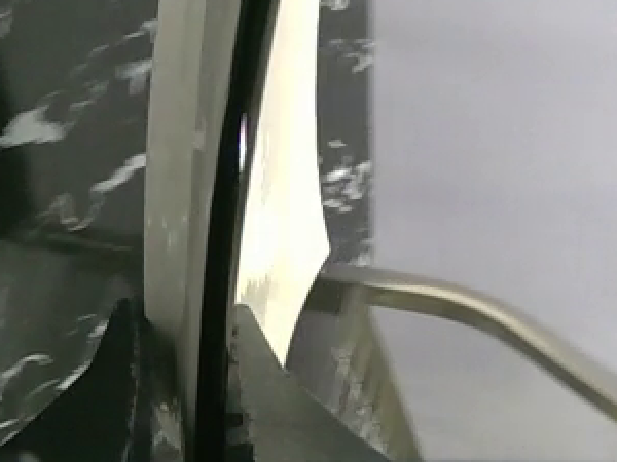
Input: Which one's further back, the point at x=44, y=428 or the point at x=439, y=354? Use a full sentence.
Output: Comparing how far the point at x=44, y=428 and the point at x=439, y=354 are from the camera, the farther is the point at x=439, y=354.
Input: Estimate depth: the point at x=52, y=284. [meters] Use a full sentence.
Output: From where the picture was taken, the point at x=52, y=284 is about 0.285 metres away.
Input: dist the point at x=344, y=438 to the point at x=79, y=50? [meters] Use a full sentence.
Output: Going straight from the point at x=344, y=438 to the point at x=79, y=50 covers 0.233 metres.
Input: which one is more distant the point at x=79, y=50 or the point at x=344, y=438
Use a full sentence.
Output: From the camera's viewpoint, the farther of the point at x=79, y=50 and the point at x=344, y=438 is the point at x=79, y=50.
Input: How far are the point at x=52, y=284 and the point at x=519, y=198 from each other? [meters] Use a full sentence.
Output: In the real scene, the point at x=52, y=284 and the point at x=519, y=198 are separated by 0.437 metres, point to point.
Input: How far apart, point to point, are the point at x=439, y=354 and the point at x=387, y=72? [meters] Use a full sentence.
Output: Taking depth into account, the point at x=439, y=354 and the point at x=387, y=72 are 0.254 metres apart.
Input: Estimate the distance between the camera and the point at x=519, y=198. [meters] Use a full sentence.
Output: From the viewpoint of this photo, the point at x=519, y=198 is 0.638 metres away.
